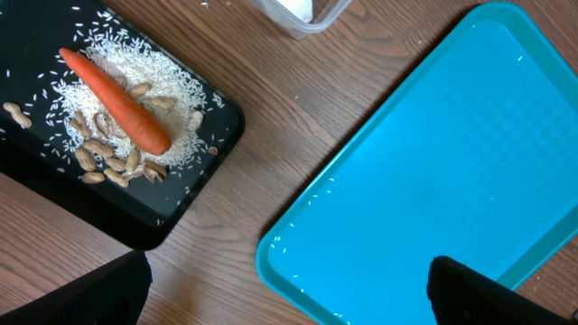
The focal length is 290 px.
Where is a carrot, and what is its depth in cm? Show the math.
Location: (115, 102)
Endpoints: (62, 47), (165, 151)
Size in pixels = √((165 − 62)² + (151 − 47)²) = 146 px
Physical size ≈ 14.0 cm
Depth = focal length × physical size / size in pixels = 290 × 14.0 / 146 = 27.8 cm
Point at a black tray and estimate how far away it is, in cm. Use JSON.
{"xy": [192, 193], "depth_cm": 32.7}
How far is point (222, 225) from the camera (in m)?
0.343
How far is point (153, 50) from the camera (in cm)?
29.0
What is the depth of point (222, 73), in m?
0.307
